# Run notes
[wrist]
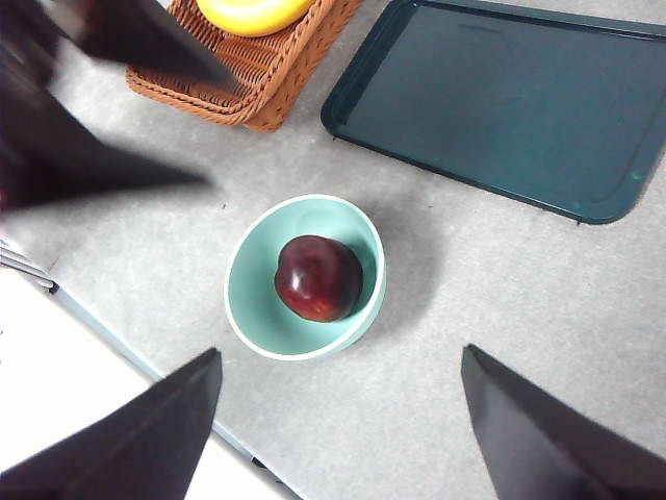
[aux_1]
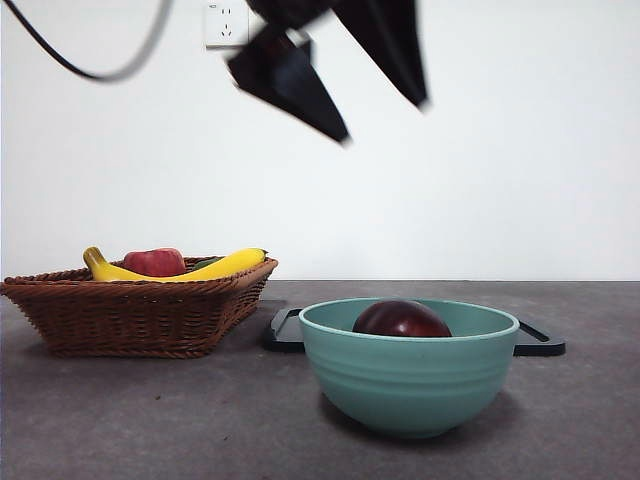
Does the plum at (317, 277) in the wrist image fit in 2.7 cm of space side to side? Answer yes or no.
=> no
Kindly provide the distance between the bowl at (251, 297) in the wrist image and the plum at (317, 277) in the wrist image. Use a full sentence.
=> The bowl at (251, 297) in the wrist image and the plum at (317, 277) in the wrist image sit about 6.7 cm from each other.
